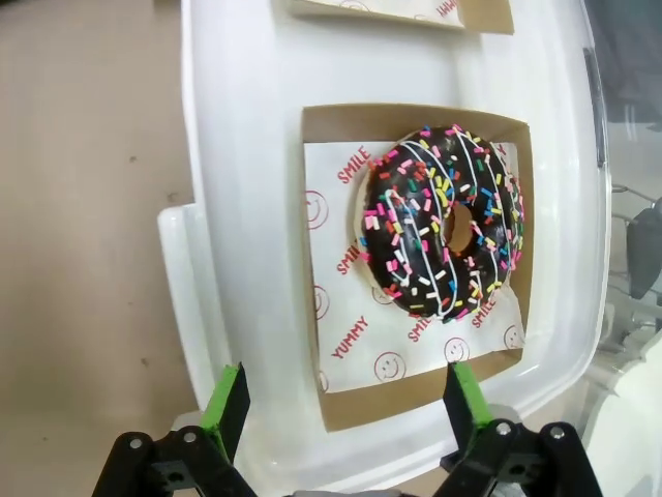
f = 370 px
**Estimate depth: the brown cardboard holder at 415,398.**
I'd say 183mm.

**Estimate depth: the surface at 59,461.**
I'd say 151mm.

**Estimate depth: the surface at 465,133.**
I'd say 159mm.

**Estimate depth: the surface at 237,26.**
I'd say 144mm.

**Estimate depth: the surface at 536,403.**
I'd say 235mm.

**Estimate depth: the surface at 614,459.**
I'd say 426mm.

